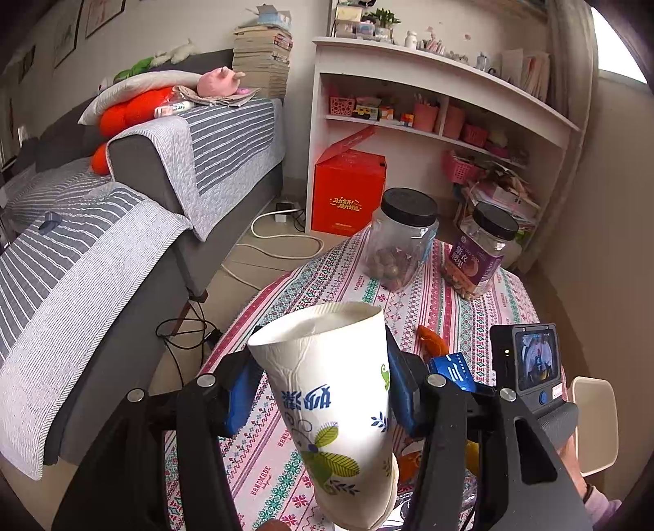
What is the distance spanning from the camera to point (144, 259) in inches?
14.62

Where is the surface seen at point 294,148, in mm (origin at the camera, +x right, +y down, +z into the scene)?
(-130, -588, 1105)

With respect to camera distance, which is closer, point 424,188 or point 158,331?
point 158,331

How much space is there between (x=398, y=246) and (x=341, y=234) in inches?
25.64

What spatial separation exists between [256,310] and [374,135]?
1032 millimetres

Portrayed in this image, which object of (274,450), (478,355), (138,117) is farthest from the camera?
(138,117)

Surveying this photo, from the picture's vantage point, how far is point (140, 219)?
0.38m

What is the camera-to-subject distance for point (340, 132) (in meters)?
1.02

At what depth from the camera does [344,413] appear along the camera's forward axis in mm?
74

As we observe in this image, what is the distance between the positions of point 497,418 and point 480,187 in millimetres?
1057

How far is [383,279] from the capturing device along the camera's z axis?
0.44 meters

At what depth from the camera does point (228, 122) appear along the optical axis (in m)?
0.58

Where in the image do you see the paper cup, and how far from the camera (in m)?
[327, 392], 0.073 m

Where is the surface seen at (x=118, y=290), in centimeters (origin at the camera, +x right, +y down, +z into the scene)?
(-33.7, 3.3, 31.5)

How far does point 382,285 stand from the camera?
451mm

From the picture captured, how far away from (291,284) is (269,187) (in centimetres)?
74.7

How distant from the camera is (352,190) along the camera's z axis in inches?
35.39

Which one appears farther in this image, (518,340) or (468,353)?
(468,353)
